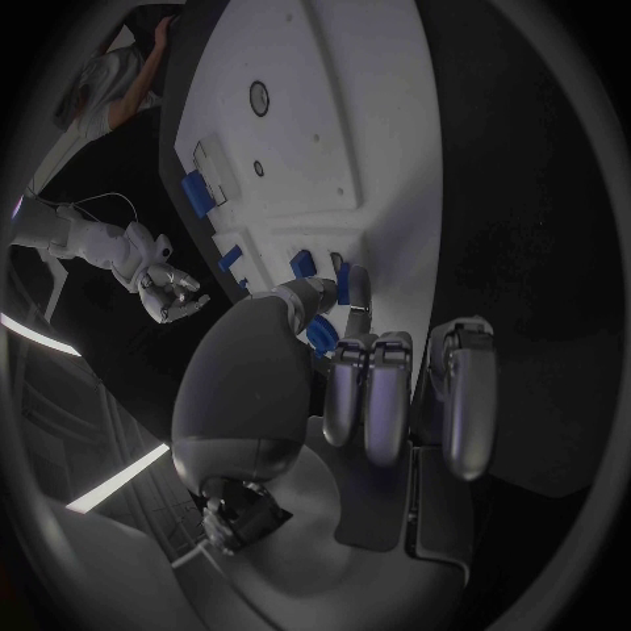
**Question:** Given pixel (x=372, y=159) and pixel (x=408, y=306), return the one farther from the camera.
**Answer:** pixel (x=408, y=306)

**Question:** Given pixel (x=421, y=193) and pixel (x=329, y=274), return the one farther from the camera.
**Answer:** pixel (x=329, y=274)

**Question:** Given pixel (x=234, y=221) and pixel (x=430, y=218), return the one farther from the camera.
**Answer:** pixel (x=234, y=221)

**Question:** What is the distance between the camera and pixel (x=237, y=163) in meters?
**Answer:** 0.154 metres

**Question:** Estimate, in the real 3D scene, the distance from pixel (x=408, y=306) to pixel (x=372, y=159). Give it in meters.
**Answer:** 0.093 metres

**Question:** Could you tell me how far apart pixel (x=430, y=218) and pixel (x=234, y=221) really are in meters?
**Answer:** 0.256 metres

